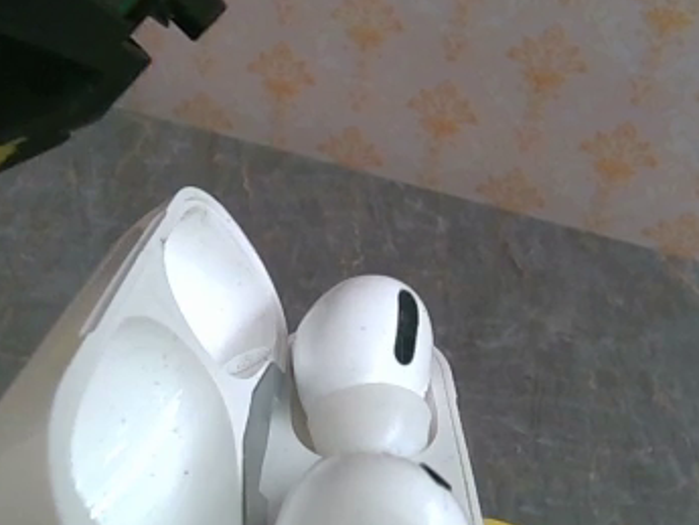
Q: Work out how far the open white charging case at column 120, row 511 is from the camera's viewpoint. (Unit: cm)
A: The depth is 5.3 centimetres.
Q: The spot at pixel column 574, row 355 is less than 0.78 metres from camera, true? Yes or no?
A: Yes
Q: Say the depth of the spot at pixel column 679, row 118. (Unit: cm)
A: Close to 59.4 centimetres.
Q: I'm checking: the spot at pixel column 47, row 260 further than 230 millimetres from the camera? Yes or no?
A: Yes
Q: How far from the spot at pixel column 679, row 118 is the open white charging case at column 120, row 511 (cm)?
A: Looks like 61.4 centimetres.
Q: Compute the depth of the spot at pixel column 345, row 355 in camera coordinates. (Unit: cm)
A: Close to 7.6 centimetres.
